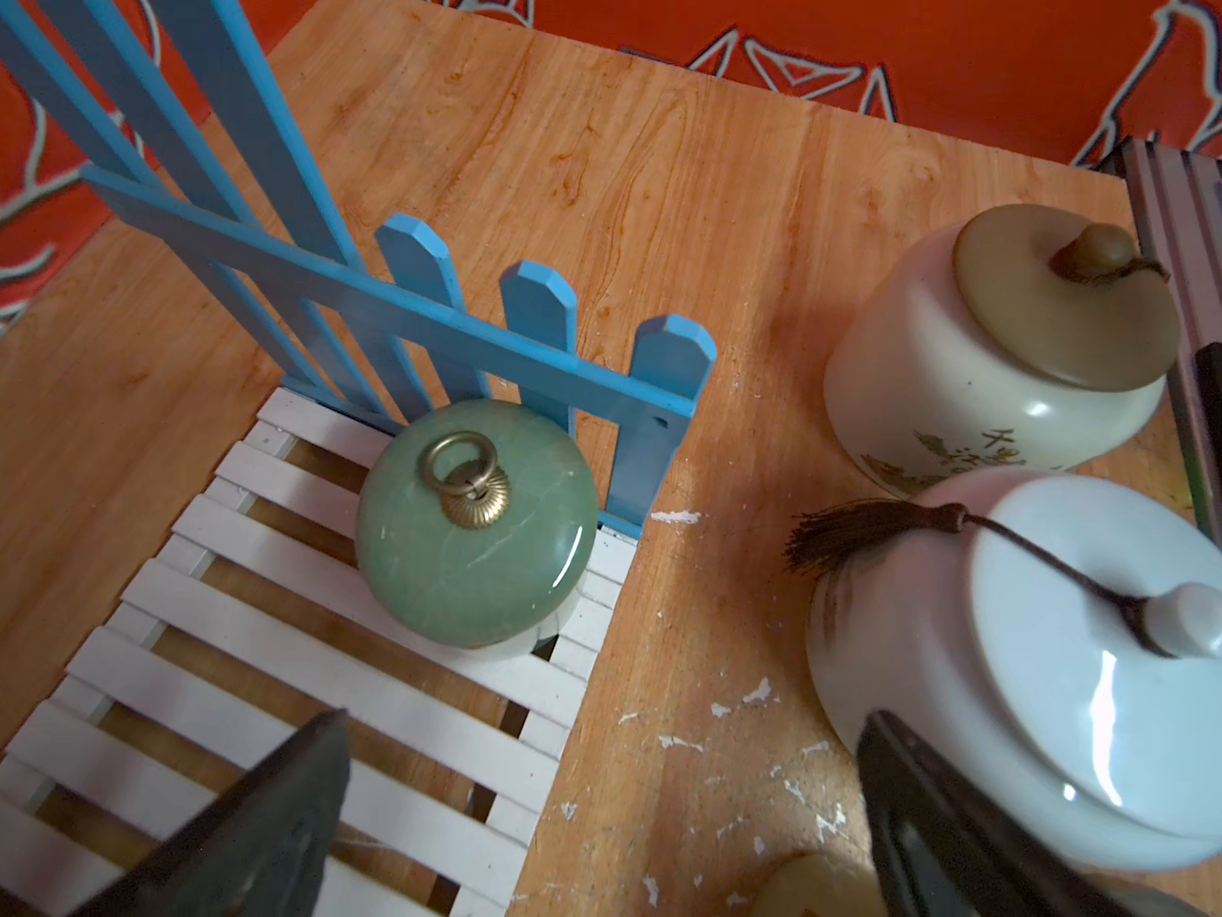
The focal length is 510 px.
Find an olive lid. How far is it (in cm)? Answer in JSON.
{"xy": [1004, 333], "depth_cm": 21.7}
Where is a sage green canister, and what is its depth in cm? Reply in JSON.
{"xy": [475, 525], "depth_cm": 16.1}
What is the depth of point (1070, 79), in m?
0.436
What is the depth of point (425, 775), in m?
0.224
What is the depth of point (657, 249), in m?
0.363
